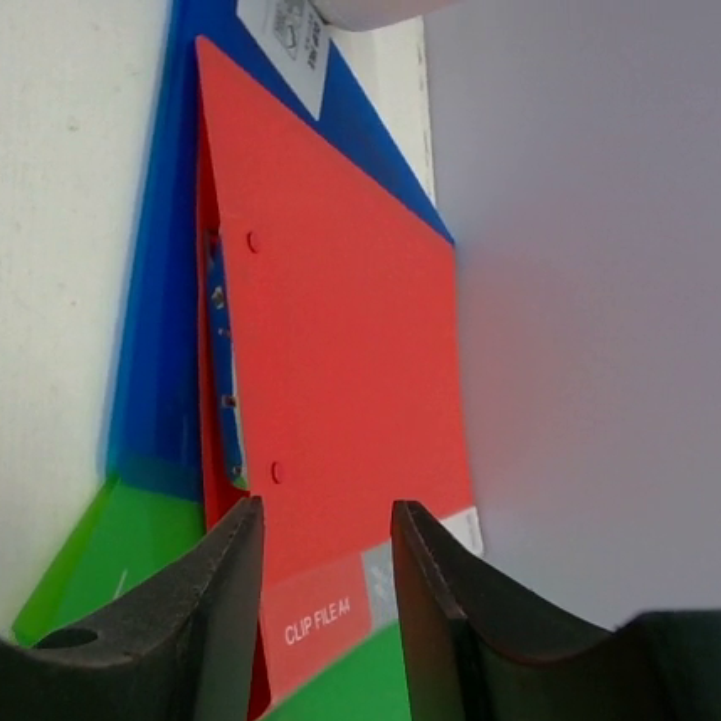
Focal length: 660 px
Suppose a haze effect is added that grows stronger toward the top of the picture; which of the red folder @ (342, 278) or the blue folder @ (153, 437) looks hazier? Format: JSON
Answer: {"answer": "the red folder"}
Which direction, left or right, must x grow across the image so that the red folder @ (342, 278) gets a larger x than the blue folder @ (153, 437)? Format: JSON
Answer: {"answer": "right"}
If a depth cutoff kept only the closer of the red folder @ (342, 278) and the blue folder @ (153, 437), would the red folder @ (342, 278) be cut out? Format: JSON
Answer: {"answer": "yes"}
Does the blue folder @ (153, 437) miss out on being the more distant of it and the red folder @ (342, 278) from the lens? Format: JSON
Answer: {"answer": "yes"}
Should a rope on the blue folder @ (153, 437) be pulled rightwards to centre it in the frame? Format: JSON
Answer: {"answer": "yes"}
